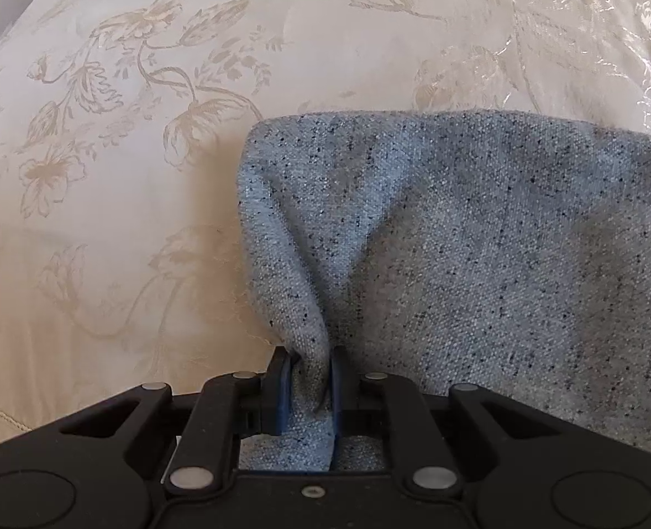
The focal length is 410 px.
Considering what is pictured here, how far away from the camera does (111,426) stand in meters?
0.076

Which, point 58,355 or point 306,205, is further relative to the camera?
point 58,355

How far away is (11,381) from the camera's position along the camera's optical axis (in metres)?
0.200

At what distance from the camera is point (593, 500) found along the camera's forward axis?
0.150ft

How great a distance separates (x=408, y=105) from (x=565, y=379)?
153mm

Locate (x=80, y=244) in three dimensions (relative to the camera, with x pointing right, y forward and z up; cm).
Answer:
(-15.0, 22.0, 1.3)

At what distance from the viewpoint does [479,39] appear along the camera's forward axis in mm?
207

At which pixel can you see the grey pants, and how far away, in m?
(505, 254), 0.125 m

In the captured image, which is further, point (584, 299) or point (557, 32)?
point (557, 32)

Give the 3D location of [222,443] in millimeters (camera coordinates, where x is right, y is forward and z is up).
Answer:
(-19, 68, -33)

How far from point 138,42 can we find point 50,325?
240mm

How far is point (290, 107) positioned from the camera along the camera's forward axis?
0.711 feet

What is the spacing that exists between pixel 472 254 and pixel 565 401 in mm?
58

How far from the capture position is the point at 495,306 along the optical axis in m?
0.123

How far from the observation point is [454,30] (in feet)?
0.701

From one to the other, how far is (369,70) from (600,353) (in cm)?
18.6

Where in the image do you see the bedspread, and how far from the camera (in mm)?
(101, 188), 232 mm

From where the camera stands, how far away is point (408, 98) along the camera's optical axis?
0.202m
